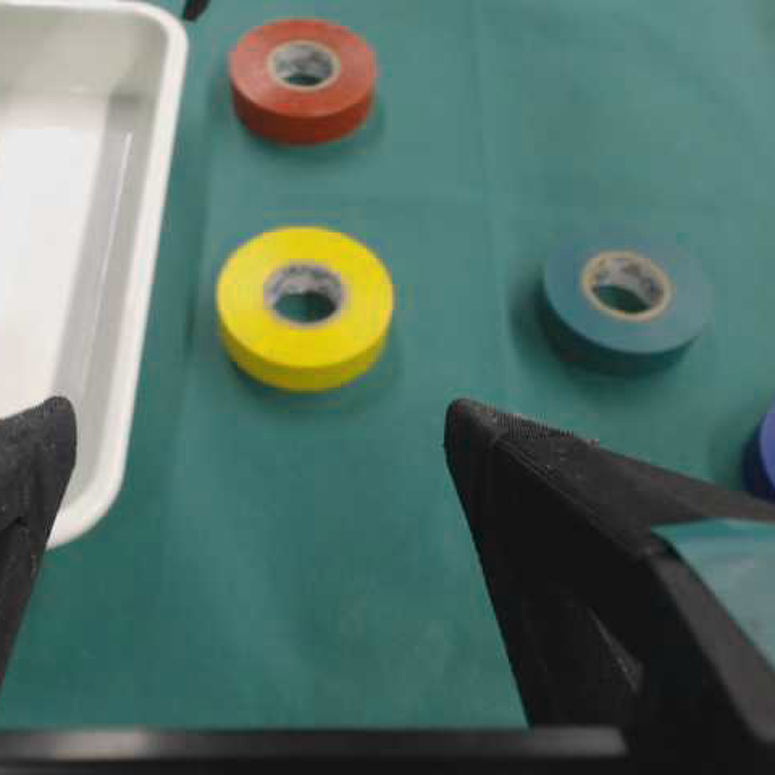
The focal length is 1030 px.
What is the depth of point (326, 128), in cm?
50.8
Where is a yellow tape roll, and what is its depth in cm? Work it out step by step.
Pixel: (297, 356)
Endpoints: (218, 310), (391, 310)
Apparent span = 391 - 218 = 173 px
True span: about 7.3 cm
Depth = focal length * true span / apparent span = 1030 * 7.3 / 173 = 43.5 cm
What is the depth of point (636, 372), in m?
0.43
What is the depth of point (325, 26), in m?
0.54
